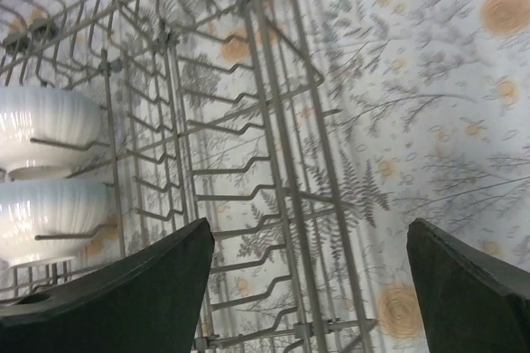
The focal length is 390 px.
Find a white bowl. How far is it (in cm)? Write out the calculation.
Position in the image: (18, 210)
Edge pixels: (30, 180), (34, 265)
Size in pixels = √((34 − 30)² + (265 − 180)²) = 85 px
Physical size ≈ 7.5 cm
Distance from the camera = focal length × physical size ÷ size in pixels = 390 × 7.5 ÷ 85 = 34.4 cm
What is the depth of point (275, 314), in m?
0.37
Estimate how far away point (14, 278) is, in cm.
48.9
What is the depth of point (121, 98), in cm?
47.4
